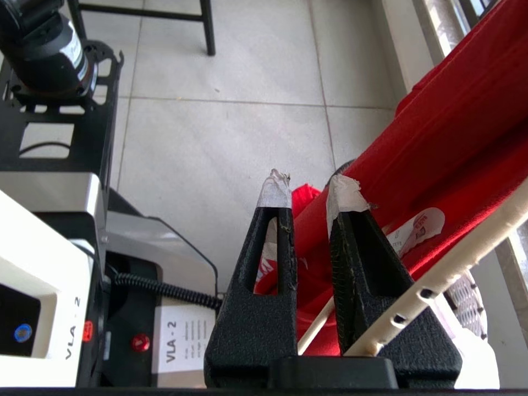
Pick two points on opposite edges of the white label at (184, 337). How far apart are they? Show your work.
Physical size ≈ 10.2 cm
Opposite edges: (182, 371), (186, 305)
Size in the image = √((186 − 182)² + (371 − 305)²) = 66 px
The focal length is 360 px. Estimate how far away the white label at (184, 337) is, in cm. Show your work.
Depth = focal length × physical size ÷ size in the image = 360 × 10.2 ÷ 66 = 55.6 cm
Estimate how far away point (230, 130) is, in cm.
108.6
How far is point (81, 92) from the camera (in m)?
0.490
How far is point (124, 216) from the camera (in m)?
0.677
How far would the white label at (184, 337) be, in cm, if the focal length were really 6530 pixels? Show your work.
Depth = focal length × physical size ÷ size in the image = 6530 × 10.2 ÷ 66 = 1009.2 cm
